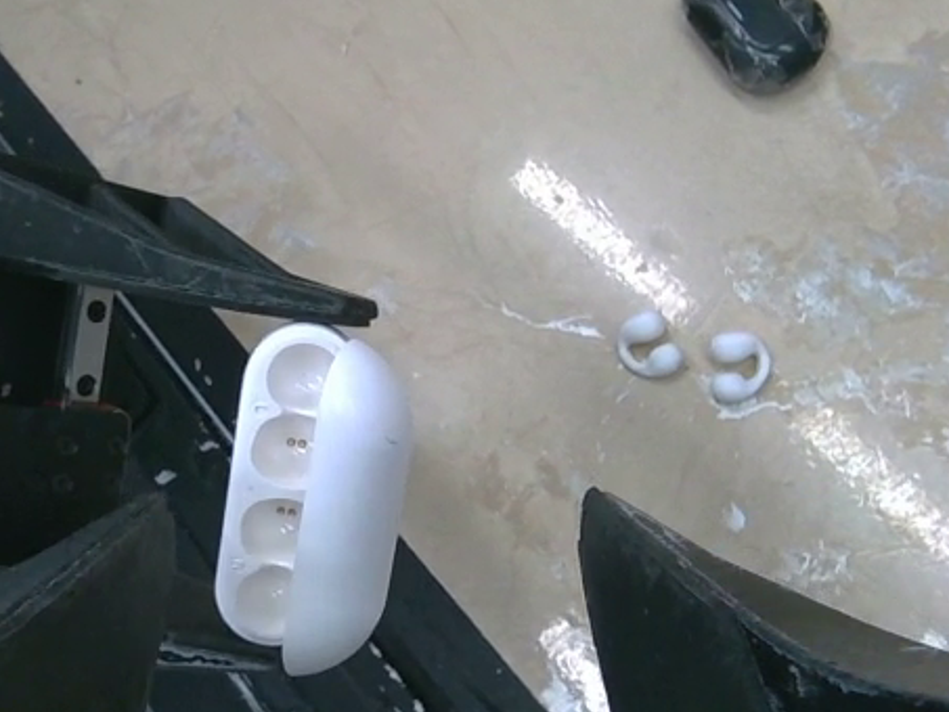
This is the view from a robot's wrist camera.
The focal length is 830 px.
Prompt: Can I get the width of the white pebble-shaped charging case at (319, 461)? (in mm) No need to be exact.
Response: around 34 mm

Prompt: How long is it, the white pebble-shaped charging case at (319, 461)? (in mm) No need to be exact.
Response: around 68 mm

Prompt: If I'm looking through this camera, how far away is the white pebble-shaped charging case at (319, 461)? (in mm) No need to be exact.
Response: around 155 mm

